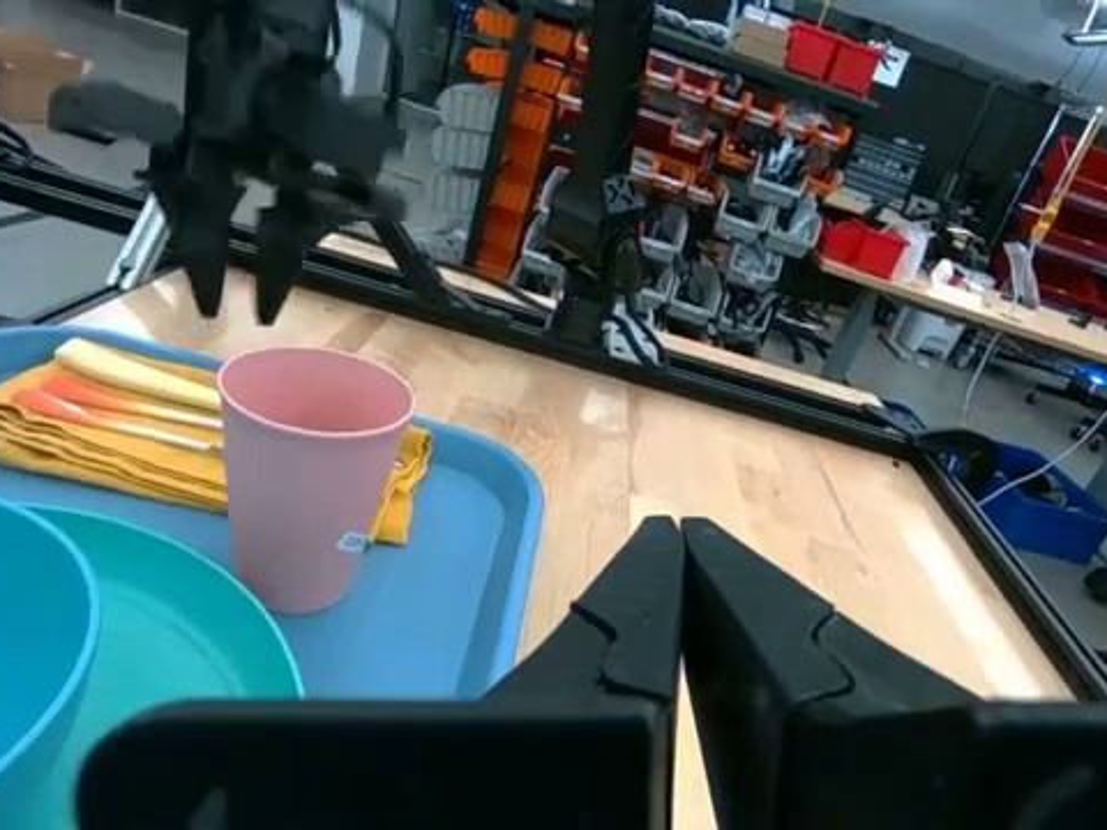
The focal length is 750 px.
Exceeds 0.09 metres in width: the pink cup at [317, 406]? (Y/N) N.
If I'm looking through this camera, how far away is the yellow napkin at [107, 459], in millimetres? 384 millimetres.
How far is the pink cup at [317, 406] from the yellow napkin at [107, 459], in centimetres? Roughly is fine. 13 centimetres.
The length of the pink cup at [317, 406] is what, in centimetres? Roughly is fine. 12 centimetres.
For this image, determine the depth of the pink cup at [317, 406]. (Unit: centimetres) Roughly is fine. 34 centimetres.
